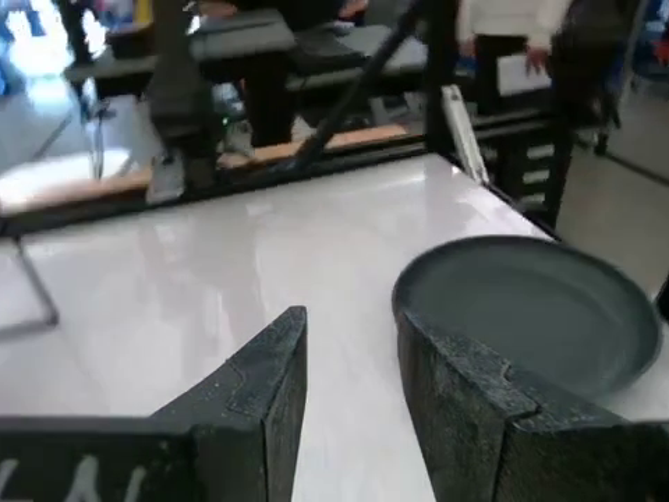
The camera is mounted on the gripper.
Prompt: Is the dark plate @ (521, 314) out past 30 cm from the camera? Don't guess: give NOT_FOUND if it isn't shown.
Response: Yes

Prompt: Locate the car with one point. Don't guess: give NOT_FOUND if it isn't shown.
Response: NOT_FOUND

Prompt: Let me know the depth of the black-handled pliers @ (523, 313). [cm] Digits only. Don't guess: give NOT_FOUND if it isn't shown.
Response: NOT_FOUND

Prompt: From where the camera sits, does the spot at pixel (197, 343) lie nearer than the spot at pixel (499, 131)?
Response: Yes

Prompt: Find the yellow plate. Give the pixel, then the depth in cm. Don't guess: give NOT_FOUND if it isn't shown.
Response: NOT_FOUND

